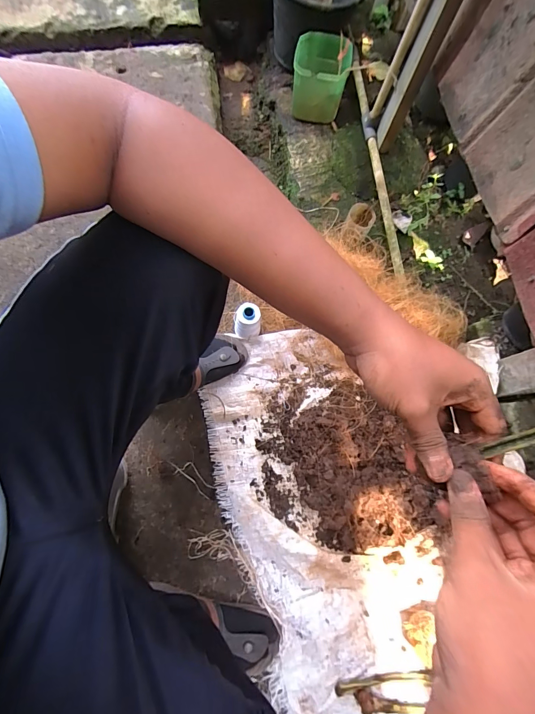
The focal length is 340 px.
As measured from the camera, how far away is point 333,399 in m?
0.742

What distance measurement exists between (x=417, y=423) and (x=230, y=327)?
0.570m

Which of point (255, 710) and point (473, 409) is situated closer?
point (473, 409)

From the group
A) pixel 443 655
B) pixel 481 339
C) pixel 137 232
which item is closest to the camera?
pixel 443 655

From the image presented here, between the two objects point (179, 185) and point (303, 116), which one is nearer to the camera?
point (179, 185)

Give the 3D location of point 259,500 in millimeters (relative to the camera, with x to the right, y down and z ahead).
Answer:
(-17, 285, 686)

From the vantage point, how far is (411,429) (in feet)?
0.863

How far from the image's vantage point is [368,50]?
0.976 m

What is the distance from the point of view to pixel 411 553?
674 millimetres

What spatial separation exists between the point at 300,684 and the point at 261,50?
1.640 m

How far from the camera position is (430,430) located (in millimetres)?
259

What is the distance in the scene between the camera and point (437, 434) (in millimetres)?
261

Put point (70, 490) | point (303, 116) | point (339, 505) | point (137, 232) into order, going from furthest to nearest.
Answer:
1. point (303, 116)
2. point (339, 505)
3. point (70, 490)
4. point (137, 232)

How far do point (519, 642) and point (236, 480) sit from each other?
55.3cm

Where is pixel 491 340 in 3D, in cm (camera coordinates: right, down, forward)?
(49.6, -3.9, 75.9)

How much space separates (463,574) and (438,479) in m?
0.061

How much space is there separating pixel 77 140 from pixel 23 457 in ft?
1.024

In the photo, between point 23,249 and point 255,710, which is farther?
point 23,249

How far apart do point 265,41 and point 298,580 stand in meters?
1.475

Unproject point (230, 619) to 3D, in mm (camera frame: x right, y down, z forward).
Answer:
(-65, 448, 596)

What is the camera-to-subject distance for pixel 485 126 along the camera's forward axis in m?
0.602

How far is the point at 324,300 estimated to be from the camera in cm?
25.5

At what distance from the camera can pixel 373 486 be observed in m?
0.690
